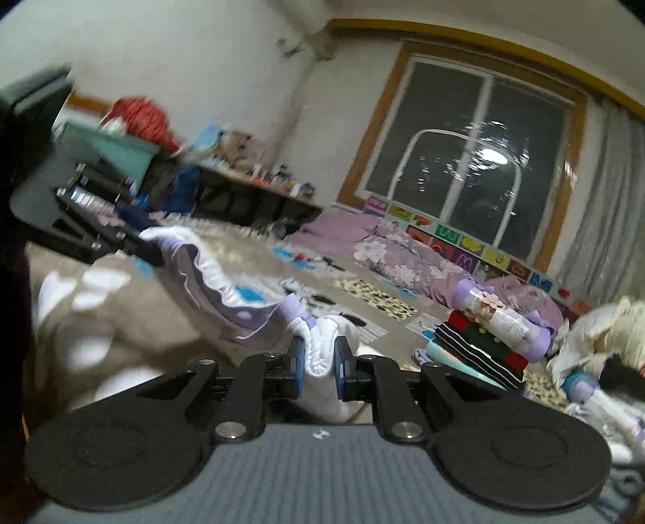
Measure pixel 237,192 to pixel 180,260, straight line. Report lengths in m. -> 2.29
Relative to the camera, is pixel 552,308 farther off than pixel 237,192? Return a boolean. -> False
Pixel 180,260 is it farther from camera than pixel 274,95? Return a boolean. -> False
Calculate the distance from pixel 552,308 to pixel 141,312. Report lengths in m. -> 1.78
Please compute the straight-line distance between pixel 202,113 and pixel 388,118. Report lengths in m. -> 1.37
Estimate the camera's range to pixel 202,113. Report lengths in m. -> 1.73
